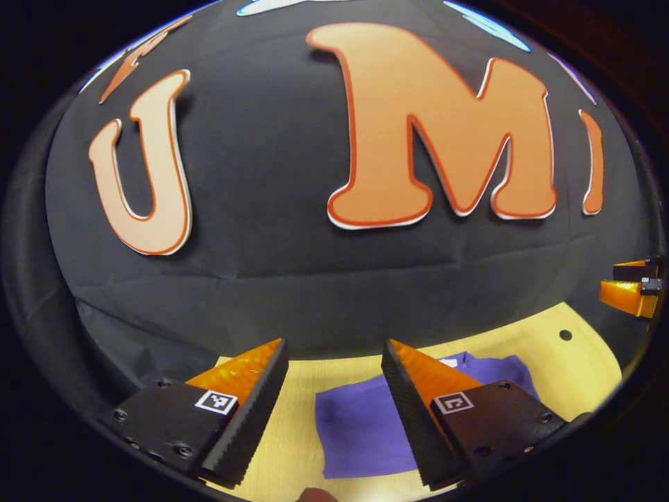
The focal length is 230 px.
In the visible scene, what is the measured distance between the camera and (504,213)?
0.236 m

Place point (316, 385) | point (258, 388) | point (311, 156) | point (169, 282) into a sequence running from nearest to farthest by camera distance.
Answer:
point (258, 388) → point (311, 156) → point (169, 282) → point (316, 385)

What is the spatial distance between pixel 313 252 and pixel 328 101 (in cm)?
20.2

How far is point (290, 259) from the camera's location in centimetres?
28.5

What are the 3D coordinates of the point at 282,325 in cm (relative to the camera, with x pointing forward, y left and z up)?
(37.4, 9.4, -15.3)

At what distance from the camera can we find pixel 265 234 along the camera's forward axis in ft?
0.873

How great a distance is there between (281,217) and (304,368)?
418 millimetres

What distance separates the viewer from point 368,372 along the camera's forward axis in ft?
1.426

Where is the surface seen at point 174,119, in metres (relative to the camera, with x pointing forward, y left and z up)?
(0.173, 0.196, 0.187)

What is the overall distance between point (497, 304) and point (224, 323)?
57.1cm

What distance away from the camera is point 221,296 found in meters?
0.335

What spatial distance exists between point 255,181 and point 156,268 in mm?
277

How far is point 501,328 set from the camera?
457 millimetres

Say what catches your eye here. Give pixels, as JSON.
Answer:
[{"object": "purple garment", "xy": [368, 432]}, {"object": "wooden table", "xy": [298, 453]}]

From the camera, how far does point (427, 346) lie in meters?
0.456

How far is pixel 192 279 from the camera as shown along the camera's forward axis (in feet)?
1.045

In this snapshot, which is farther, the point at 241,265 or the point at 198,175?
the point at 241,265

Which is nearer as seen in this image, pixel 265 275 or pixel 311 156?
pixel 311 156
